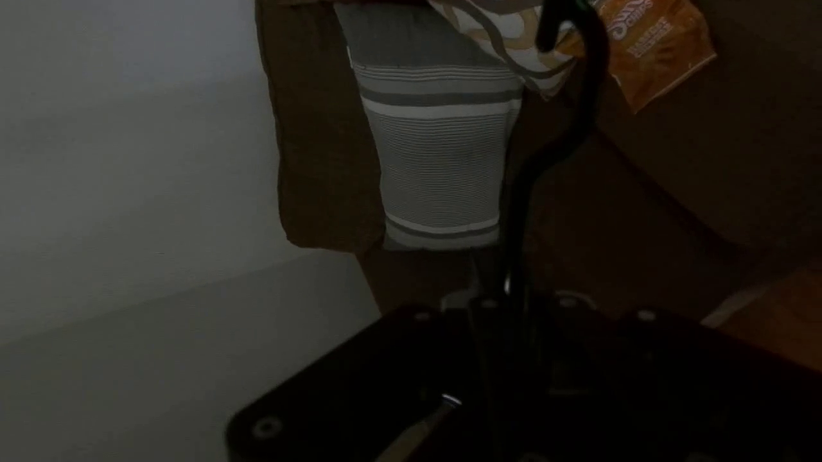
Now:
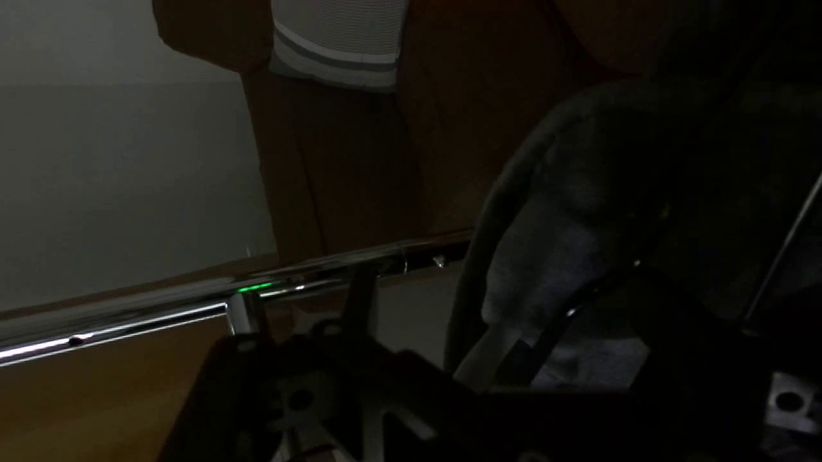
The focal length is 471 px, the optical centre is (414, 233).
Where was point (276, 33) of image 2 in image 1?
[387, 220]
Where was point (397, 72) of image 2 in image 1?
[500, 229]
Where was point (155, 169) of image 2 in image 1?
[287, 342]
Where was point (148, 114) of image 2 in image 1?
[274, 293]
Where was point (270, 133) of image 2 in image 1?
[392, 303]
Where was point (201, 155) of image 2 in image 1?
[323, 321]
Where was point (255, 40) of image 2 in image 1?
[368, 227]
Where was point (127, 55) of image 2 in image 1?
[253, 248]
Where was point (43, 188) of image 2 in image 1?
[202, 381]
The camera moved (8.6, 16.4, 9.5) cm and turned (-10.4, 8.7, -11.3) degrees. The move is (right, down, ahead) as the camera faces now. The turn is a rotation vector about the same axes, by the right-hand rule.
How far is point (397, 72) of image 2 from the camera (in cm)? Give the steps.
In image 1: (500, 229)
Lens distortion: small
Corrected for the turn = (500, 229) rotated by (10.4, -8.7, 11.3) degrees = (436, 154)
Parallax in y = 154 − 72 = 82 px
Pixels from centre = 154 − 233 = -79 px
Depth = (focal length × move down − pixels from centre × move ahead) ÷ parallax = (471 × 16.4 − (-79) × 9.5) ÷ 82 = (7724.4 − (-750.5)) ÷ 82 = 8474.9 ÷ 82 = 103.4 cm
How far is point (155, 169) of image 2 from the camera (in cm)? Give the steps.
In image 1: (287, 342)
Lens distortion: small
Corrected for the turn = (287, 342) rotated by (10.4, -8.7, 11.3) degrees = (199, 224)
Parallax in y = 224 − 169 = 55 px
Pixels from centre = 224 − 233 = -9 px
Depth = (focal length × move down − pixels from centre × move ahead) ÷ parallax = (471 × 16.4 − (-9) × 9.5) ÷ 55 = (7724.4 − (-85.5)) ÷ 55 = 7809.9 ÷ 55 = 142.0 cm
